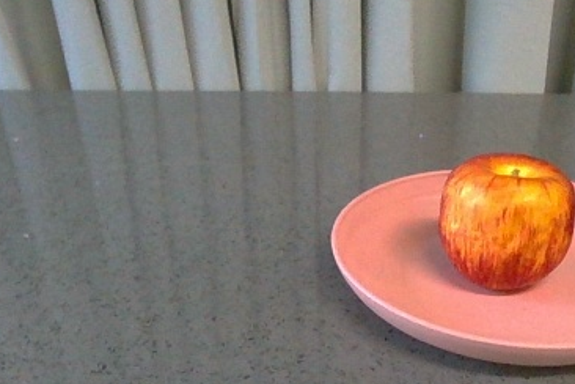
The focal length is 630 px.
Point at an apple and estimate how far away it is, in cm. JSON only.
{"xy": [508, 205], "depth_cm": 30.2}
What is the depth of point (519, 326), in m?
0.315
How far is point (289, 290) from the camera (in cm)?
35.0
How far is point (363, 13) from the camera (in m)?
0.677
